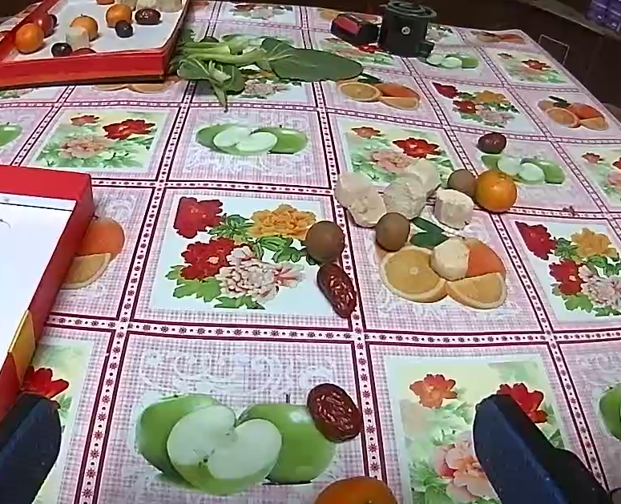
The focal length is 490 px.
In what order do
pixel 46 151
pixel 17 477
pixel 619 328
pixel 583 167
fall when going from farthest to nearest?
pixel 583 167, pixel 46 151, pixel 619 328, pixel 17 477

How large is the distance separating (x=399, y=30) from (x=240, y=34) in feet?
0.645

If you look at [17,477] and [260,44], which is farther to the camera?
[260,44]

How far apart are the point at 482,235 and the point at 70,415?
0.919 ft

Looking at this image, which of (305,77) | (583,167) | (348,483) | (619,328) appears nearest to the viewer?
(348,483)

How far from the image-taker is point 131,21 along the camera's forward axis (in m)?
0.545

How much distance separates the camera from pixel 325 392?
0.690 feet

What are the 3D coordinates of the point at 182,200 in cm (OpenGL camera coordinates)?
(-8.4, 3.4, -31.8)

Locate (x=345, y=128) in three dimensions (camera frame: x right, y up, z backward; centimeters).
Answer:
(3.1, 10.5, -41.3)

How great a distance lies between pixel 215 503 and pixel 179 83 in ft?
1.279

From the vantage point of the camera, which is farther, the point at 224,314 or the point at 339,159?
the point at 339,159

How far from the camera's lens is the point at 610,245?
346mm

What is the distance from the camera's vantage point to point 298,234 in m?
0.308

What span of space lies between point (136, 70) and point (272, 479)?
38.6 centimetres

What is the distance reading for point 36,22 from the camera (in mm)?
494

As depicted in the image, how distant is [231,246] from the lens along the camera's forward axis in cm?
29.2

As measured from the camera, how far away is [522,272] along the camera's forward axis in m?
0.312

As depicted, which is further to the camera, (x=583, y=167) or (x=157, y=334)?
(x=583, y=167)

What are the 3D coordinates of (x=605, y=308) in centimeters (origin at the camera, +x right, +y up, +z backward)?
(20.3, -3.8, -29.4)

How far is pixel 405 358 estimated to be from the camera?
0.249m

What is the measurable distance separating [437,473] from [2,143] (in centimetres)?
39.4

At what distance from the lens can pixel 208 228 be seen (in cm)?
30.0

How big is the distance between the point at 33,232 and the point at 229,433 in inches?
6.98
